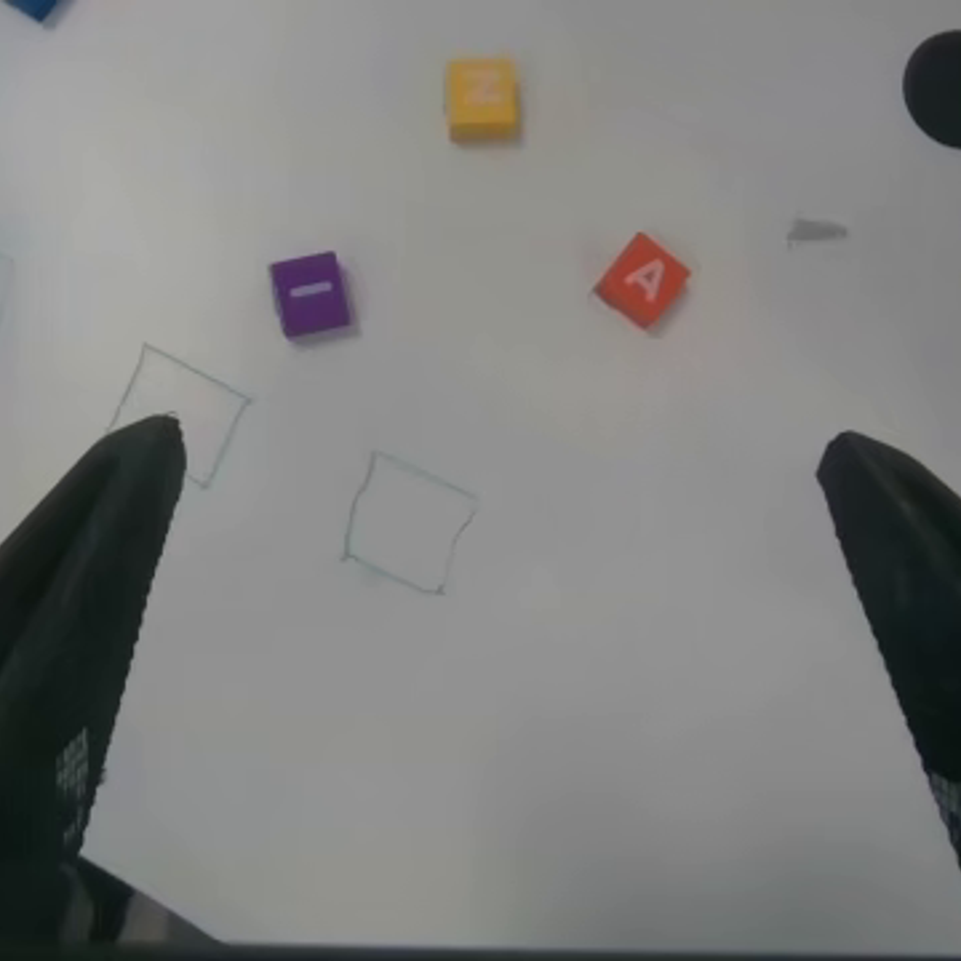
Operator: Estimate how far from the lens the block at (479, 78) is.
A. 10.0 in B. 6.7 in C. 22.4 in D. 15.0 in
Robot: D
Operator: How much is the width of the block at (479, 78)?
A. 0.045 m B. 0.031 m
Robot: B
